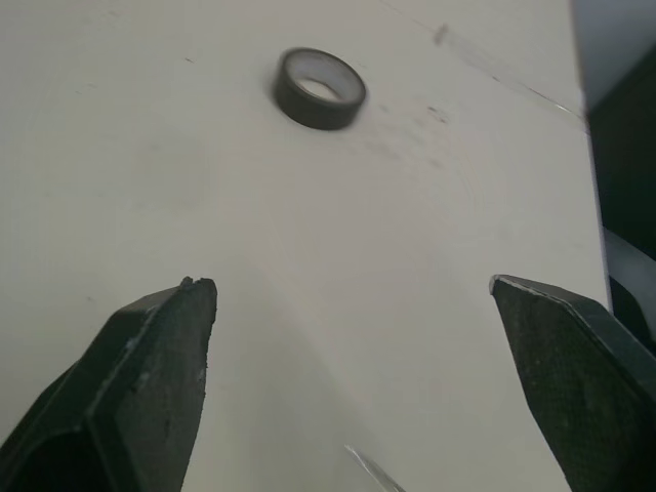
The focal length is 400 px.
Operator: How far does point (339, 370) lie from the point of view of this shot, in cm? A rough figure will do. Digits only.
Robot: 14
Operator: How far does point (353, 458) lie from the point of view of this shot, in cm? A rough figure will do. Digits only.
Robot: 12
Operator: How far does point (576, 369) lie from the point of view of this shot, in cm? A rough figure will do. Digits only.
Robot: 7
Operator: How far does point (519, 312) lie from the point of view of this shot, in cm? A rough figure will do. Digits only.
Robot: 9
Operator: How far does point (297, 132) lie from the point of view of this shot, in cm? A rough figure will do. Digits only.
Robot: 21
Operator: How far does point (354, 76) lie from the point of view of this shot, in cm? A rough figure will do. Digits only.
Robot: 25
